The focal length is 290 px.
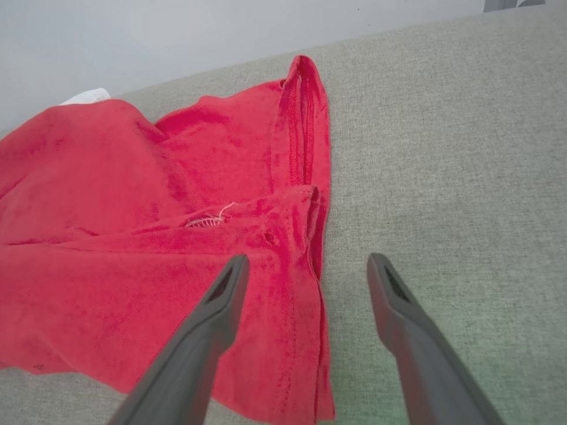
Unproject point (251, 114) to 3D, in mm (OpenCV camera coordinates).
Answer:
(-24, -73, 219)

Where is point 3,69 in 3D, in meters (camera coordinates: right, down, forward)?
(-0.494, -0.252, 0.515)

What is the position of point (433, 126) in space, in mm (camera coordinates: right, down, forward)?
(100, -58, 188)

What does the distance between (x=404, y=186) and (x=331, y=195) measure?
0.044 metres

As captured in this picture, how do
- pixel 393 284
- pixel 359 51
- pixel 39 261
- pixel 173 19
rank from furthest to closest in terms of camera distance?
1. pixel 173 19
2. pixel 359 51
3. pixel 39 261
4. pixel 393 284

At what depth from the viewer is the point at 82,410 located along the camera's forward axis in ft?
0.540

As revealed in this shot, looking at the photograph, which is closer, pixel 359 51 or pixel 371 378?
pixel 371 378

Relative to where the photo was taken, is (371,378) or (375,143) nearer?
(371,378)

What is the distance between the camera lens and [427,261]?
144mm

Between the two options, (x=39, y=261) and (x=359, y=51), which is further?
(x=359, y=51)

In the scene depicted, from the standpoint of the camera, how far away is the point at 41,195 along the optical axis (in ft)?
0.782

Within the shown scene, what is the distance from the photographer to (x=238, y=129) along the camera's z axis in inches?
8.56

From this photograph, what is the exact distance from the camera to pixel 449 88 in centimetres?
20.2

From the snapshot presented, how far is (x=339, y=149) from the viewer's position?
19.8 centimetres

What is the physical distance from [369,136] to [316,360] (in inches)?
5.69

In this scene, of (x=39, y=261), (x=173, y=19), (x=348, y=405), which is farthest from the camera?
(x=173, y=19)

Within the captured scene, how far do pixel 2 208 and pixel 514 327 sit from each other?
0.366 metres

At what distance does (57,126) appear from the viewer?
0.253 metres

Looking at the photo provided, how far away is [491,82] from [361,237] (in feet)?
0.496

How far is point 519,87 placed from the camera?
0.607 ft

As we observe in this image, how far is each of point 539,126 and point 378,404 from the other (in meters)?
0.185

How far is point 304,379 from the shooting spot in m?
0.123

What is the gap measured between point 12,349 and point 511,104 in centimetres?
34.0
